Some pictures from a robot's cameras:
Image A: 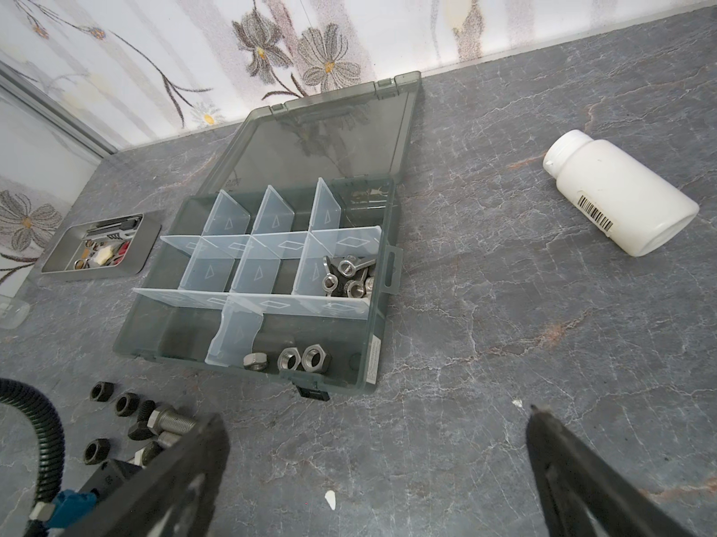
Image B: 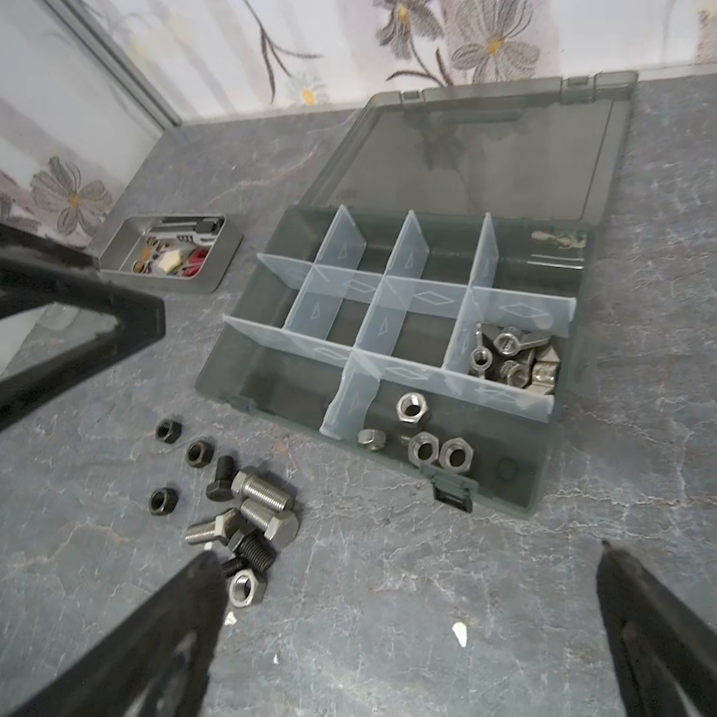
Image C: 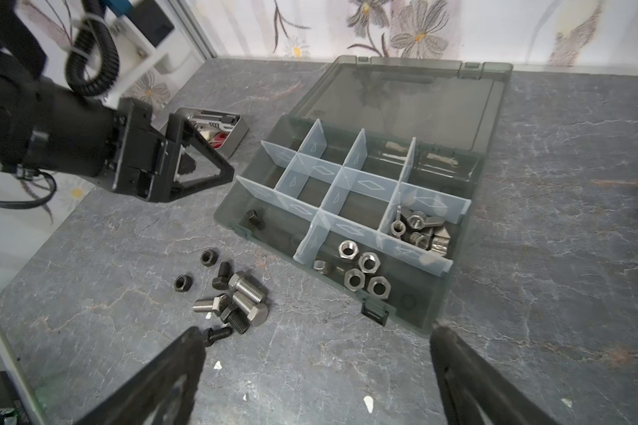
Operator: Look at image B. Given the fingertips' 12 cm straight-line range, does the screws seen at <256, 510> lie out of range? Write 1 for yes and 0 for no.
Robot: 1
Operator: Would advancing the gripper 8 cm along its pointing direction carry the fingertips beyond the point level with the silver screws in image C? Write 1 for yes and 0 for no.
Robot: 0
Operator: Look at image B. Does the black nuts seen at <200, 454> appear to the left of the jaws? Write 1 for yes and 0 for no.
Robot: 1
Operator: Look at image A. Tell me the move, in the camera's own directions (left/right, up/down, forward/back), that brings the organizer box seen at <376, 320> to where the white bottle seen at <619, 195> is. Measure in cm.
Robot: Right: 18.1 cm; up: 9.2 cm; back: 3.0 cm.
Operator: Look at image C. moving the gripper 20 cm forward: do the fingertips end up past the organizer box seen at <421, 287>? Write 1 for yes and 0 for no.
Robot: 1
